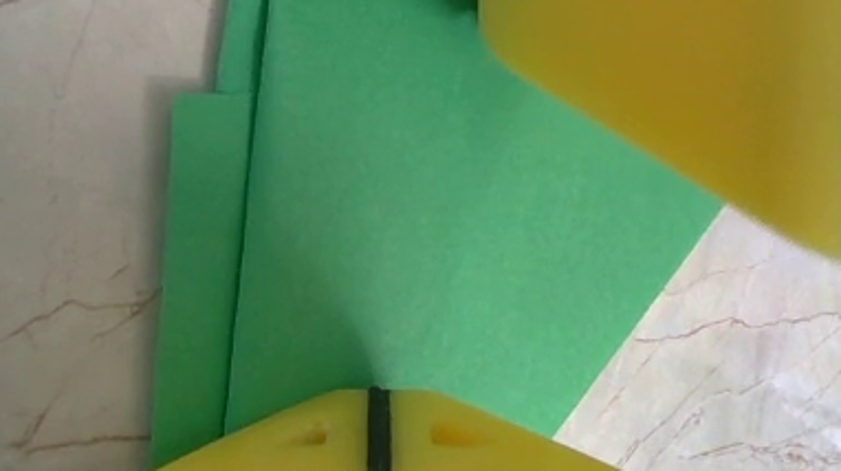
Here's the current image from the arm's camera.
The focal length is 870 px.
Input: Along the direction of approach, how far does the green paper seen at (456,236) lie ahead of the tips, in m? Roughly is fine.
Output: 0.01 metres
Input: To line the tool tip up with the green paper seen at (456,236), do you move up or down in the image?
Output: up
